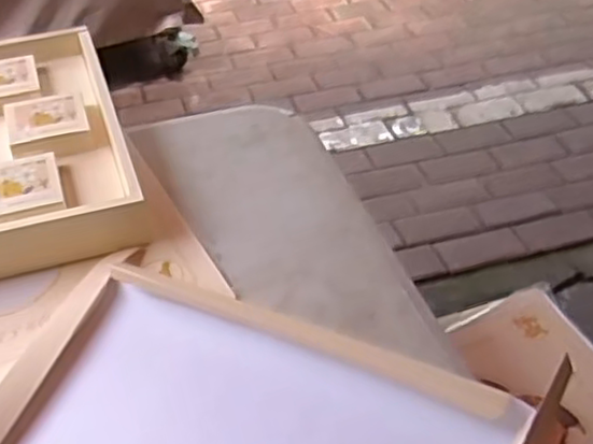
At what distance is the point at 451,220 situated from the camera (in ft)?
6.322

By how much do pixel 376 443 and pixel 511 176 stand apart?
1.659 m

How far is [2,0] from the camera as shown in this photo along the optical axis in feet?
7.180

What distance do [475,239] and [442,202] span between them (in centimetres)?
16.3

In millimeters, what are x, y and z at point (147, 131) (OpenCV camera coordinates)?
(-178, -108, 878)

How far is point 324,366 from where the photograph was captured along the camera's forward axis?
0.582 m

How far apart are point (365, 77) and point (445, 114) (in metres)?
0.318

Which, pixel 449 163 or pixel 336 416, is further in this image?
pixel 449 163

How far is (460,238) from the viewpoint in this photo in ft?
6.124

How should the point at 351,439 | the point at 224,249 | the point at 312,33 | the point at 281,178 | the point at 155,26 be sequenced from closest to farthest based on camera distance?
1. the point at 351,439
2. the point at 224,249
3. the point at 281,178
4. the point at 155,26
5. the point at 312,33

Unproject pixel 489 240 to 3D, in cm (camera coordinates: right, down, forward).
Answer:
(47.0, 4.6, 185.6)

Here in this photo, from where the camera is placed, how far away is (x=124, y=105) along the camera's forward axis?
2401mm

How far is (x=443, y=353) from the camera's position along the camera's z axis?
0.638 meters

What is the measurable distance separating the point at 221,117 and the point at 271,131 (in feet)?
0.237

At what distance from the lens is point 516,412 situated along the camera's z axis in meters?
0.563

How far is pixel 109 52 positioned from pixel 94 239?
186.4 centimetres

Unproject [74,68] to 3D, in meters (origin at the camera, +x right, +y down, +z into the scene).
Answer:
(-0.276, -0.191, 0.907)

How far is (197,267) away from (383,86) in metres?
1.849

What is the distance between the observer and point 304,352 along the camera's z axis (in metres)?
0.589

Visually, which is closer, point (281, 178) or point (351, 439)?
point (351, 439)

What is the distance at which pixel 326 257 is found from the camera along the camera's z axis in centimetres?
71.7

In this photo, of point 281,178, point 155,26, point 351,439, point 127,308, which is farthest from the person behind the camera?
point 155,26

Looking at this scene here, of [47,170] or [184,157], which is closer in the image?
[47,170]
